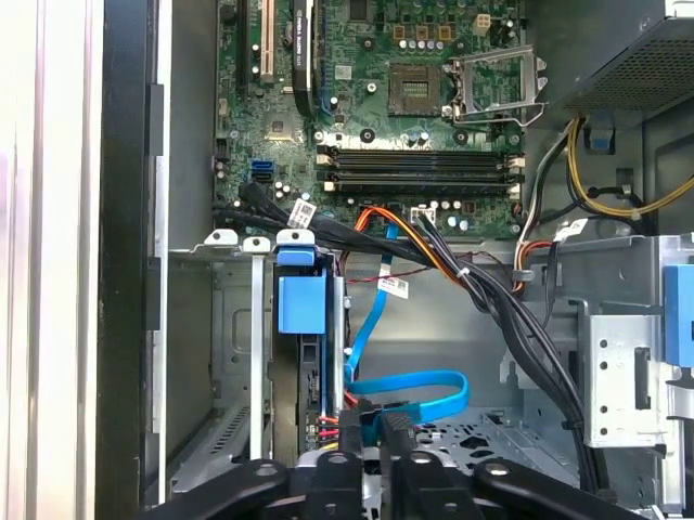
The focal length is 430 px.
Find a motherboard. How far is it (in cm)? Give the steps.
Position in the image: (360, 103)
Endpoints: (217, 113), (526, 121)
Size in the image = √((526 - 217)² + (121 - 113)²) = 309 px
Real size ≈ 24.1 cm
Distance = focal length · real size / size in the image = 430 · 24.1 / 309 = 33.5 cm
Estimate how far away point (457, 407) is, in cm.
17.8
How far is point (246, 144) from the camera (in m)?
0.338
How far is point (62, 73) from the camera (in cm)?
35.6
